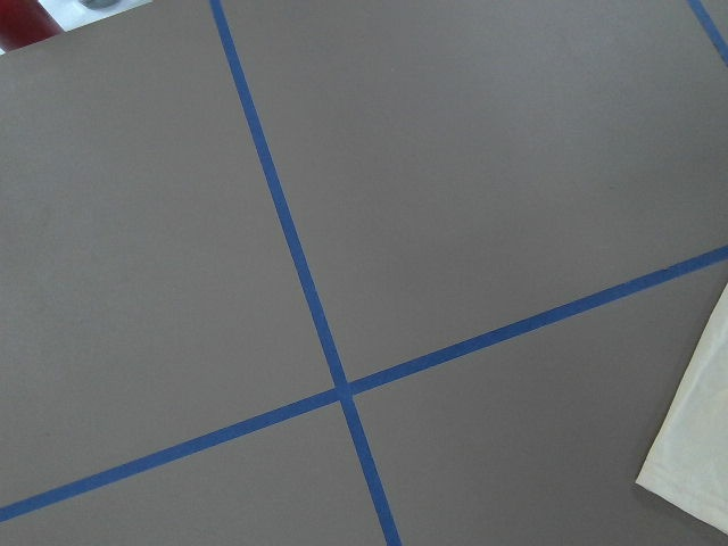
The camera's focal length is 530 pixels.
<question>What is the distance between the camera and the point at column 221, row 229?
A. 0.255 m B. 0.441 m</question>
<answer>B.</answer>
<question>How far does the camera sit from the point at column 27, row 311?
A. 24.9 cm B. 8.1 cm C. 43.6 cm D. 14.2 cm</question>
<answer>C.</answer>
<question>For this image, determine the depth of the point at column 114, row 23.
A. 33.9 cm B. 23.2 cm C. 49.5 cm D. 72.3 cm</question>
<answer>C.</answer>
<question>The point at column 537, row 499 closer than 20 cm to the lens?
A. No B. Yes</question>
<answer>A.</answer>
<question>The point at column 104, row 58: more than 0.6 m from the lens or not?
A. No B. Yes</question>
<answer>A.</answer>
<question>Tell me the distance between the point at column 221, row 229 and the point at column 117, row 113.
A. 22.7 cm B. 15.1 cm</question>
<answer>B.</answer>
